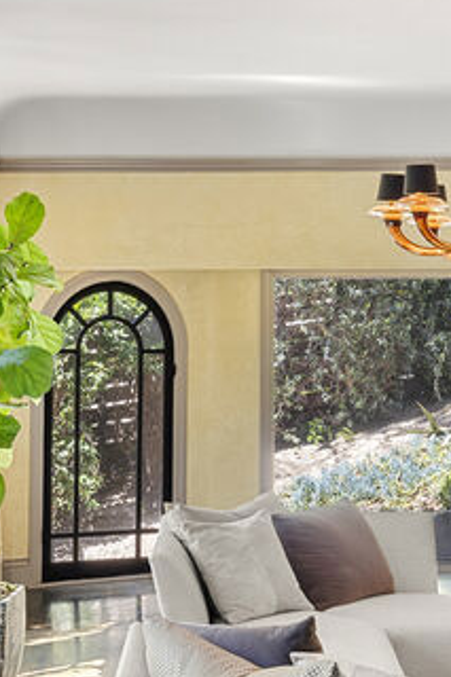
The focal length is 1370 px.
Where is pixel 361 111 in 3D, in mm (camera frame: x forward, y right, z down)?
(7721, 765, -1285)

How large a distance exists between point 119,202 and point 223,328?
1092 mm

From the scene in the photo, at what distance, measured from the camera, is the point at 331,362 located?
8.50 m

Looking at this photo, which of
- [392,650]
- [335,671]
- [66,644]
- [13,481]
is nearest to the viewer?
[335,671]

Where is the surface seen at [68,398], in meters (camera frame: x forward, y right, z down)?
(8.48, -0.95, 0.37)

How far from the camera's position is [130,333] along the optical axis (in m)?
8.57

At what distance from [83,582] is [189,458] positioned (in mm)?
991

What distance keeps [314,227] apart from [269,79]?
1168 mm

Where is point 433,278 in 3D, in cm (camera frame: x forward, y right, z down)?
(842, 128, -37)

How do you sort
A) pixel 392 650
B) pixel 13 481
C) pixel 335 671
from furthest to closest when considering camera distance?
pixel 13 481 > pixel 392 650 > pixel 335 671

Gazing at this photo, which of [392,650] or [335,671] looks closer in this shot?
[335,671]

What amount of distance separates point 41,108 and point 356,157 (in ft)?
5.89

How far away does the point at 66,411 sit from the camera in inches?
334

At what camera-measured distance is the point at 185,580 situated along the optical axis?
5080mm

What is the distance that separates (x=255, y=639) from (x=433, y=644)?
189 cm

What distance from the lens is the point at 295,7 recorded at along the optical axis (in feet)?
17.7

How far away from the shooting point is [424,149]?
25.3 feet

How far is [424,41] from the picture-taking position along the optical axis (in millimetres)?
5991

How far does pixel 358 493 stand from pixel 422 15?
3801mm

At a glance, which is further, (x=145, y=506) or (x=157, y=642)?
(x=145, y=506)

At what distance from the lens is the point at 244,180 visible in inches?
309

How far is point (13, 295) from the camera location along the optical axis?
4.49 m

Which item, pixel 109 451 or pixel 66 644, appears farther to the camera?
pixel 109 451
